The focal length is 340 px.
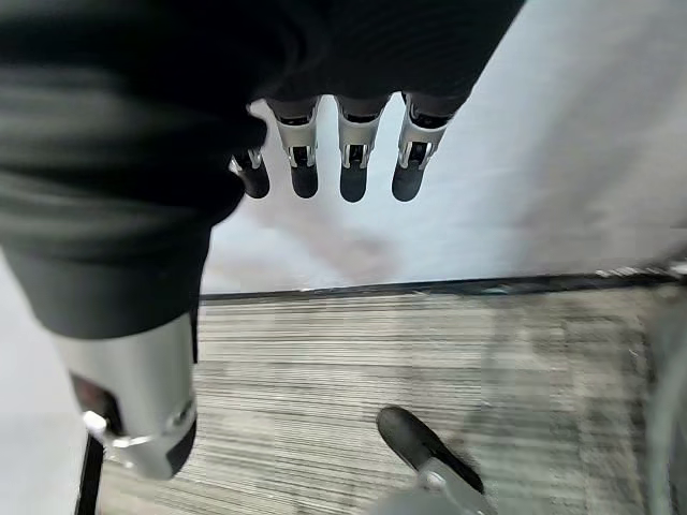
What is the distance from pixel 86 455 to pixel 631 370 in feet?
3.676

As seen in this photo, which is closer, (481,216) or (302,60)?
(302,60)

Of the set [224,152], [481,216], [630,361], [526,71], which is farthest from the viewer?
[630,361]

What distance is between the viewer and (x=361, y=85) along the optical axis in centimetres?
8.3

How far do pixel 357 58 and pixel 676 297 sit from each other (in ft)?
2.310

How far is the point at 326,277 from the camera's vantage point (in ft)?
2.099

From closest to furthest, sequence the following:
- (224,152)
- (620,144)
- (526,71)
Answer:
(224,152), (526,71), (620,144)

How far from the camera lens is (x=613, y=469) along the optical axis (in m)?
0.496

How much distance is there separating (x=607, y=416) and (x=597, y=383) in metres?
0.049

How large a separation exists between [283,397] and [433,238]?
45.2 centimetres

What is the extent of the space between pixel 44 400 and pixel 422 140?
955 mm

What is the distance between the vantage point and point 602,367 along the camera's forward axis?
53.2 centimetres

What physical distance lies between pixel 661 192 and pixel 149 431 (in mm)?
490

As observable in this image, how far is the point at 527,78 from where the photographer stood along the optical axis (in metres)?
0.225

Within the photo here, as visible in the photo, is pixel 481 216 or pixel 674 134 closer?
pixel 674 134

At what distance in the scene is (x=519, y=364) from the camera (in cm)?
57.8

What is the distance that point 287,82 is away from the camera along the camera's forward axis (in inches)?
3.04

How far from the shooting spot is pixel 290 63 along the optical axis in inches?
2.59

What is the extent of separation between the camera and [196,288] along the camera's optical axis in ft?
0.261

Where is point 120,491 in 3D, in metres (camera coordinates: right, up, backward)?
(-0.486, -0.518, -0.806)

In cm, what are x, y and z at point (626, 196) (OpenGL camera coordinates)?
(31.9, 8.1, -36.1)

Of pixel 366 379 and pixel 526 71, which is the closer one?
pixel 526 71

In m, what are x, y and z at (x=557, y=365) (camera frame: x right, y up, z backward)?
(0.377, -0.150, -0.556)
